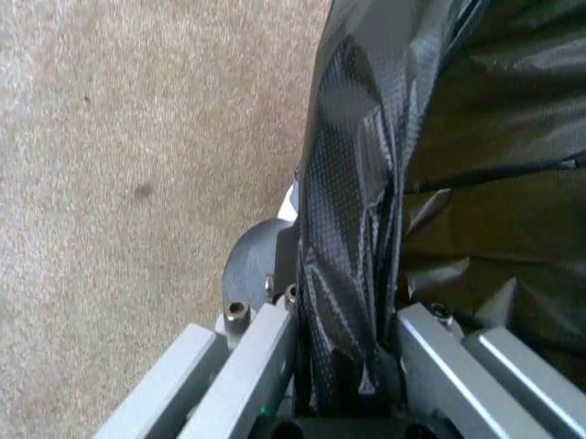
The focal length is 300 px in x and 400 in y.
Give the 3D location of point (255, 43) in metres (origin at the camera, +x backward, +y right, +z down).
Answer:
(-0.367, -0.043, -0.166)

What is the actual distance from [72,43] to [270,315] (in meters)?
0.340

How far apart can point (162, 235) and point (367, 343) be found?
29.0cm

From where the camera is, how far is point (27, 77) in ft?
0.928

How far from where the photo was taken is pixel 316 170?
8.2 centimetres

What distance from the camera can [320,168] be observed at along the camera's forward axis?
0.081 meters

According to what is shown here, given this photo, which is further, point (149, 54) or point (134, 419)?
point (149, 54)

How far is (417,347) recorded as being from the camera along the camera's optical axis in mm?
78

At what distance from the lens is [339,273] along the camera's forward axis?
79 mm

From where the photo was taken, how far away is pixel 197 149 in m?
0.339

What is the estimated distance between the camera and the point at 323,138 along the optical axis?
0.081 meters

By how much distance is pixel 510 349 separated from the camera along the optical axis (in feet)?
0.240

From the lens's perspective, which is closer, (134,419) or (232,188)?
(134,419)

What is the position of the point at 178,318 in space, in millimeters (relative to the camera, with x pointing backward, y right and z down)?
(-323, -123, 79)

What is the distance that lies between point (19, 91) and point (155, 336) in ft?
0.722

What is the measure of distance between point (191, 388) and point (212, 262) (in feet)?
0.899

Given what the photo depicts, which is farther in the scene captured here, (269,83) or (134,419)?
(269,83)
